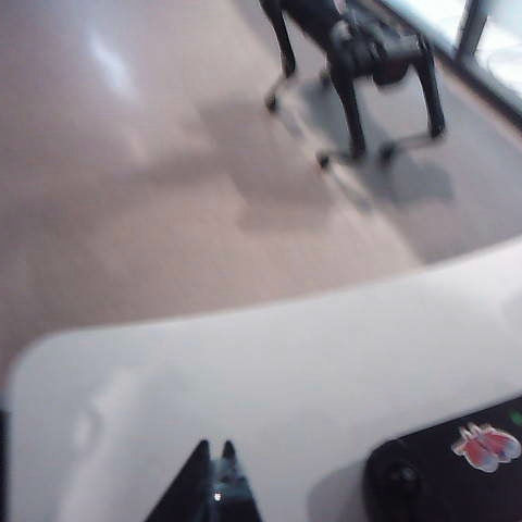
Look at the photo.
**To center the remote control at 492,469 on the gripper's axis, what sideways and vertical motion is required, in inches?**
right: 7.0, then down: 9.2

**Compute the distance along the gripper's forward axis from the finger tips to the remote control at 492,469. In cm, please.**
18.5

